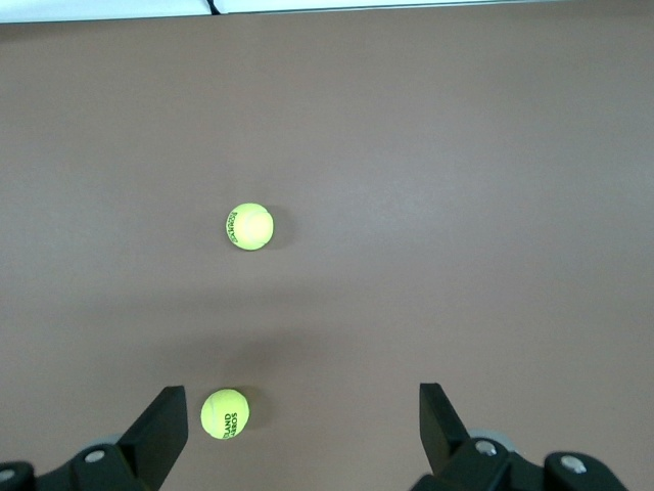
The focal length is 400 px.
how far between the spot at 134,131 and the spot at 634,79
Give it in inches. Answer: Approximately 30in.
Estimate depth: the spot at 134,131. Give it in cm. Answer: Approximately 60cm.
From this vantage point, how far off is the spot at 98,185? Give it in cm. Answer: Approximately 60cm.
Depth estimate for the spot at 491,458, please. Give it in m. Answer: Approximately 0.10m.
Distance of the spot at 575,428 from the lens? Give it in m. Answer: Approximately 0.61m.
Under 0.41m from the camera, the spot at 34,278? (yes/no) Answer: No.
